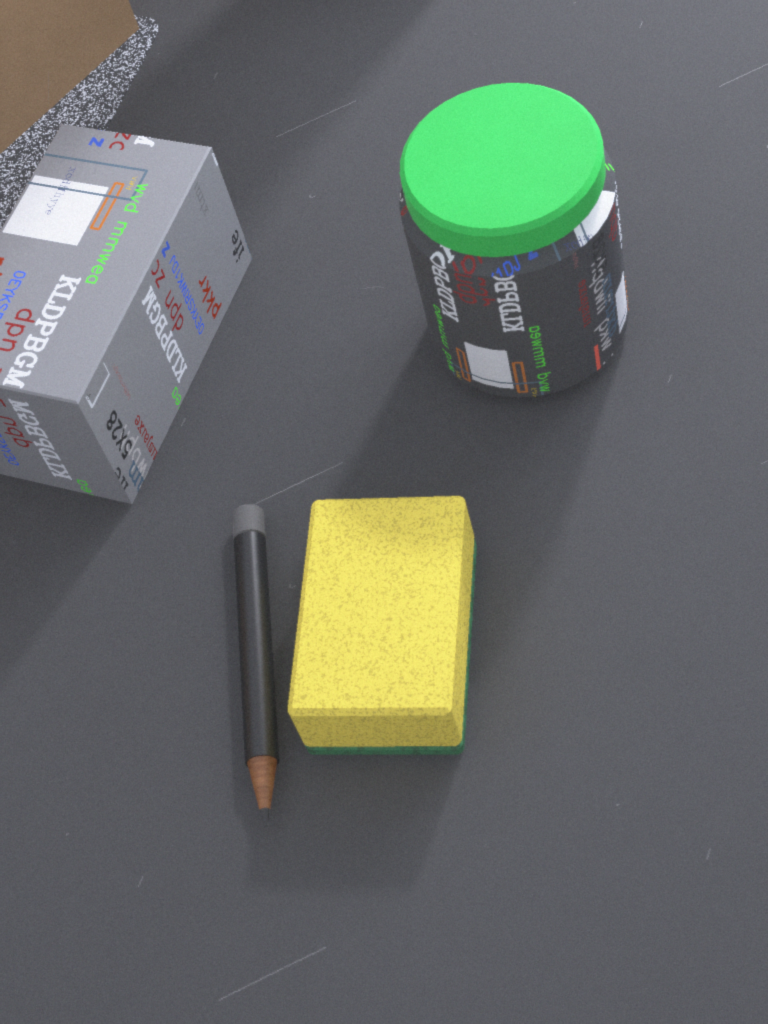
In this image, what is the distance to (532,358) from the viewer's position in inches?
27.10

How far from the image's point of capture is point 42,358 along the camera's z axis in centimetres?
67.9

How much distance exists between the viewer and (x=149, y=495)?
72.3 centimetres

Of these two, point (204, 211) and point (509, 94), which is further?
point (204, 211)

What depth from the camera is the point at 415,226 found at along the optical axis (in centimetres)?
66.3

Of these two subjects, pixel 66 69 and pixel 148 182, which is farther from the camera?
pixel 66 69

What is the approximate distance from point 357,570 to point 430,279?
0.112 metres

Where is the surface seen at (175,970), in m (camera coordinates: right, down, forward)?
(-0.070, 0.154, 0.616)

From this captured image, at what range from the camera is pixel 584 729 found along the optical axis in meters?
0.637

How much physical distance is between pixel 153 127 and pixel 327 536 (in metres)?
0.268

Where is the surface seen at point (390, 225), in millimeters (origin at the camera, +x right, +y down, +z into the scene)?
(3, -121, 776)

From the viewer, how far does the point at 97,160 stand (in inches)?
28.69

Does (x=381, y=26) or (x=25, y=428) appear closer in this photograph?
(x=25, y=428)

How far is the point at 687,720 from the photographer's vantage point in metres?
0.632

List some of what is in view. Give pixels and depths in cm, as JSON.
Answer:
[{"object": "marker", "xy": [256, 653], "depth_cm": 66.2}, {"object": "box", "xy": [109, 304], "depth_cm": 68.7}]

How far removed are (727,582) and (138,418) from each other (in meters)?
0.234

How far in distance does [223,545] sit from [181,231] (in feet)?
0.406

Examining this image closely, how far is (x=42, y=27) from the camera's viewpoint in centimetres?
82.2
